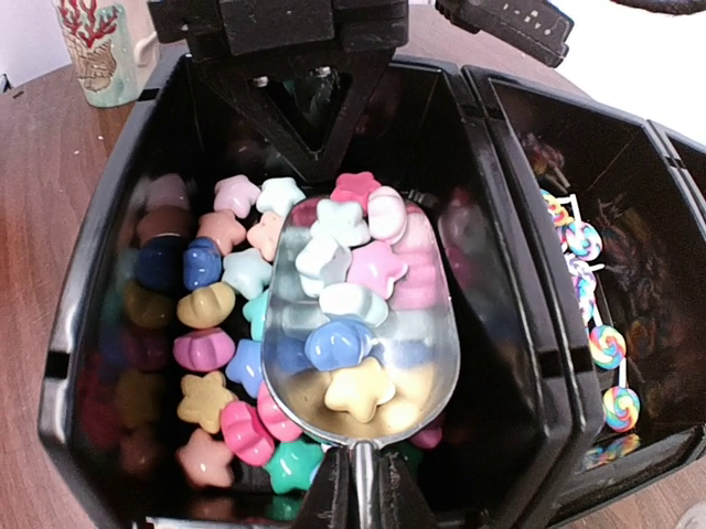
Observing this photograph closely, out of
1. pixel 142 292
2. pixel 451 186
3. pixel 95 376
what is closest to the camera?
pixel 95 376

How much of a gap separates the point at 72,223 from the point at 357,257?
0.612 feet

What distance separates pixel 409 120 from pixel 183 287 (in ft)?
0.399

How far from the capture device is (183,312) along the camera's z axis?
5.17 inches

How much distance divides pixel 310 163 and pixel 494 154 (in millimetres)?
74

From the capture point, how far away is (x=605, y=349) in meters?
0.160

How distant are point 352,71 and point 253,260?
0.083 m

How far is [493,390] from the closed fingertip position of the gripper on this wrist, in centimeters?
4.0

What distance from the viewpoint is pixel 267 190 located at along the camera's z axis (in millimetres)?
167

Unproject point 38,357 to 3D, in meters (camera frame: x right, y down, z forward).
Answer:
(-0.162, 0.048, 0.136)

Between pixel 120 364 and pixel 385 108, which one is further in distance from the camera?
pixel 385 108

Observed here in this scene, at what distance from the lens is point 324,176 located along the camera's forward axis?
6.23 inches

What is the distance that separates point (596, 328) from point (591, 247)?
0.167 ft

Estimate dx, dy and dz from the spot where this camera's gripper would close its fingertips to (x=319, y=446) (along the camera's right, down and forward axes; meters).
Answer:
(-0.015, 0.009, 0.026)

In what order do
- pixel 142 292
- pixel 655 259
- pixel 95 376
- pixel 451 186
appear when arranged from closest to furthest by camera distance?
pixel 95 376 < pixel 142 292 < pixel 451 186 < pixel 655 259

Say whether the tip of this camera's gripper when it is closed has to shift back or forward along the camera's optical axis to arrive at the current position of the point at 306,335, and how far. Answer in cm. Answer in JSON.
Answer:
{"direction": "forward", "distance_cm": 2.2}

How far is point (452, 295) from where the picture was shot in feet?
0.414

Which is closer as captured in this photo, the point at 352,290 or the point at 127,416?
the point at 127,416

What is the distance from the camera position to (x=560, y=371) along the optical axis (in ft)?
0.255

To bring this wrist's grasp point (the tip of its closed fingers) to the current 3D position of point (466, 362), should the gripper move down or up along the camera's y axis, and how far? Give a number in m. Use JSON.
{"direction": "up", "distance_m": 0.023}

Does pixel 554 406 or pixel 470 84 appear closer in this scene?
pixel 554 406

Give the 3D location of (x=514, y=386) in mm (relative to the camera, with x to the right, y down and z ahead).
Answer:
(39, 31, 85)

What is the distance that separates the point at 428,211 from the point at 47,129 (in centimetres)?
32.3

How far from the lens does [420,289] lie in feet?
0.410

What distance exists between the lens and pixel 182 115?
13.4cm

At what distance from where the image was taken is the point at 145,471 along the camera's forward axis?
0.085 m

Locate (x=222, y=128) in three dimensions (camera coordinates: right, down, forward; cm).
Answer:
(-6.3, -6.1, 15.7)
